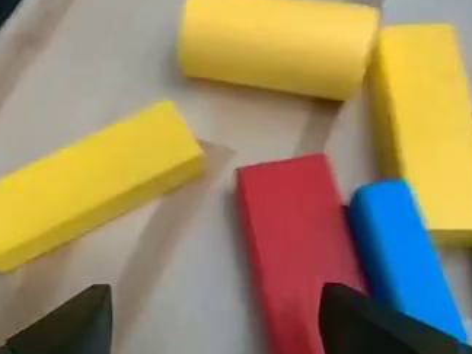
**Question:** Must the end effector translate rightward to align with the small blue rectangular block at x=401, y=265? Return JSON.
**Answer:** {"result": true}

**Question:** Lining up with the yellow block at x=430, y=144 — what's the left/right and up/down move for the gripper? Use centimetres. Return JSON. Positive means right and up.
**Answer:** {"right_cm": 6.7, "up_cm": 2.9}

